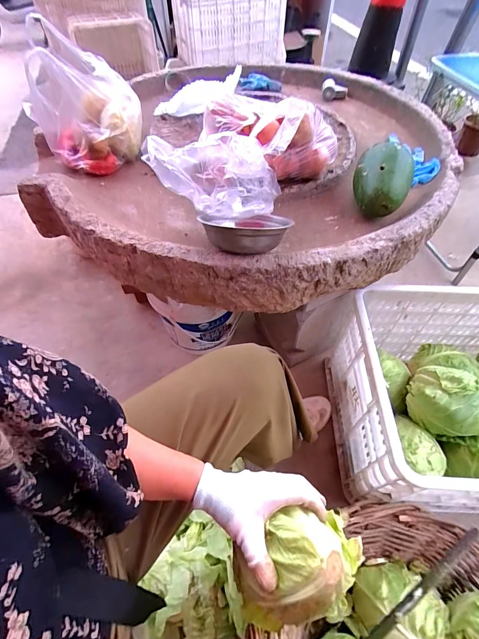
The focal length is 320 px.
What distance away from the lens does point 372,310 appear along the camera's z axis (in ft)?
2.686

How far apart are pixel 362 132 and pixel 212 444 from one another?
976 mm

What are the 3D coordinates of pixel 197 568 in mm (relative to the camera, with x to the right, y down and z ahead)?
(-82, 486, 618)

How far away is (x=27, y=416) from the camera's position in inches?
8.45

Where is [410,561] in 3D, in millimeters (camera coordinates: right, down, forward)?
(331, 468, 613)

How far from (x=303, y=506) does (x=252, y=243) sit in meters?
0.377

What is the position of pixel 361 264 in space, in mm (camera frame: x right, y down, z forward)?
(210, -95, 547)

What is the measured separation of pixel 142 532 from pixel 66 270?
1.345 metres

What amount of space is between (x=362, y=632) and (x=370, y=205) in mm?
763

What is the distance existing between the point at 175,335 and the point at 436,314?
2.423 ft

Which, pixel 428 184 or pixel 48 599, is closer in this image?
pixel 48 599

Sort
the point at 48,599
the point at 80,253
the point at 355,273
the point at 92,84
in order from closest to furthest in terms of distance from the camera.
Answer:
the point at 48,599, the point at 355,273, the point at 92,84, the point at 80,253

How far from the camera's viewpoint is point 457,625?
0.504 m

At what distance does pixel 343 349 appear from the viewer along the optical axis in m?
0.838

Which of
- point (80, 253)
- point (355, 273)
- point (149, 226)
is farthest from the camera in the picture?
point (80, 253)

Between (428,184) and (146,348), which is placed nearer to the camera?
(428,184)

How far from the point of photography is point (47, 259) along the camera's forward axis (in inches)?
60.23

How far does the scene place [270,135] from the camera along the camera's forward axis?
649 millimetres

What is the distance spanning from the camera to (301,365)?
39.82 inches

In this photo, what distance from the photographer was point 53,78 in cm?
83.3

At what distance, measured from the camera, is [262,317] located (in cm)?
103.6

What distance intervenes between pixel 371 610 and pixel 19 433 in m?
0.646

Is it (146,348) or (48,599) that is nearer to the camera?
(48,599)
